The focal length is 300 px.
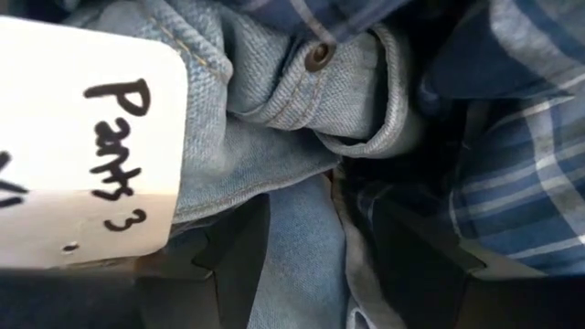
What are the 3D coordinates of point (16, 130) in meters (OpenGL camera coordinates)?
(-0.039, 0.005, -0.042)

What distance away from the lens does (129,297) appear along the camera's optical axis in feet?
0.115

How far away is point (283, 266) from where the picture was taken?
129mm

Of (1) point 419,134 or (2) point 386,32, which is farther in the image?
(1) point 419,134

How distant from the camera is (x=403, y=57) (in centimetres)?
8.0

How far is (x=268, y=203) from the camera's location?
100 millimetres

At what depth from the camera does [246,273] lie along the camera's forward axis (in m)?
0.075

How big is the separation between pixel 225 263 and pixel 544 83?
0.076 metres

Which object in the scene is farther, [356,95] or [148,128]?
[356,95]

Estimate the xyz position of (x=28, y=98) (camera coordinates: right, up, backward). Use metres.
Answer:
(-0.037, 0.010, -0.042)

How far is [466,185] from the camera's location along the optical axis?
0.090m

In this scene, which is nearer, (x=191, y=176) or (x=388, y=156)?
(x=191, y=176)

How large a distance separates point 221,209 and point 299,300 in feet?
0.185

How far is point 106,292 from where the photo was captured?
35 mm

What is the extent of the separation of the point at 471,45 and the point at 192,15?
57 millimetres

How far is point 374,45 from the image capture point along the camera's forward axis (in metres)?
0.079

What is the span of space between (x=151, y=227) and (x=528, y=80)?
0.085 metres
